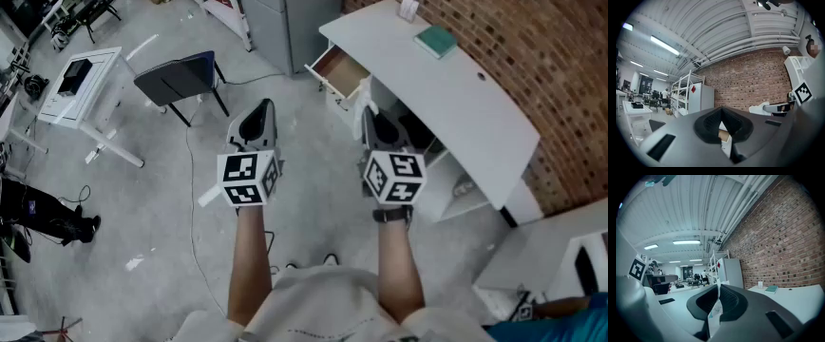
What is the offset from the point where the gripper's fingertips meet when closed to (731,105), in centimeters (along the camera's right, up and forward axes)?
(27.0, -52.3, 108.5)

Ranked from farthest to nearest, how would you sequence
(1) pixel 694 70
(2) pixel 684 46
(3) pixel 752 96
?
(1) pixel 694 70, (2) pixel 684 46, (3) pixel 752 96

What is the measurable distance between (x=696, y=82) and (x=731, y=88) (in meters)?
1.611

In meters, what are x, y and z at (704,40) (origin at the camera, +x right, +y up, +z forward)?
(-0.521, 1.414, 1.252)

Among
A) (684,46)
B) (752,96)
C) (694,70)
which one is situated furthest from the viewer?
(694,70)

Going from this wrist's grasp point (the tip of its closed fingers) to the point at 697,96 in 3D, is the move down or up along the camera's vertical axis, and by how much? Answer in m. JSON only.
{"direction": "down", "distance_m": 0.233}

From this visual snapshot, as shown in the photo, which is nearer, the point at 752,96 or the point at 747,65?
the point at 752,96

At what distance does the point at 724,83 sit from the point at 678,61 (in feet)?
8.942

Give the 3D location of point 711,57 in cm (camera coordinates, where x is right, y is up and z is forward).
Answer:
(-34.5, 94.0, 165.8)

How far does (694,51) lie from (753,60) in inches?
77.74

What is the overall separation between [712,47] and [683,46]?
0.995 meters

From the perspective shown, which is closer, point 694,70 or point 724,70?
point 724,70

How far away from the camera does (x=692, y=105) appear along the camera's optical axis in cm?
104.5

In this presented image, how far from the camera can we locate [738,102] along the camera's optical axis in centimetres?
114.2

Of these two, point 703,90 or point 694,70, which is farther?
point 694,70

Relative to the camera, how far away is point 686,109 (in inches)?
43.14

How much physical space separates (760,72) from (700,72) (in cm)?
230.2

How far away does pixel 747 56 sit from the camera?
1279 millimetres

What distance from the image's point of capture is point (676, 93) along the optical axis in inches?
77.87

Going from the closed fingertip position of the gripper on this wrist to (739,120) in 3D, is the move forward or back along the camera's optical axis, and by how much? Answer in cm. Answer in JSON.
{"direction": "back", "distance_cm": 5.3}

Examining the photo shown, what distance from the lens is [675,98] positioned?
67.53 inches

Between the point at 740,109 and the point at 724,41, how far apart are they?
2.066 meters

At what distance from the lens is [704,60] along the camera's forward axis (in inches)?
71.71

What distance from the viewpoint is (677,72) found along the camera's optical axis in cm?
297.7

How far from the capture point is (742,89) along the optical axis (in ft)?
3.810

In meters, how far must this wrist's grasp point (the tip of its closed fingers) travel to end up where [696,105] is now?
1.113

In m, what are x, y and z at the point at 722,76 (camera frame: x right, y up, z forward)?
(0.041, 0.206, 1.548)
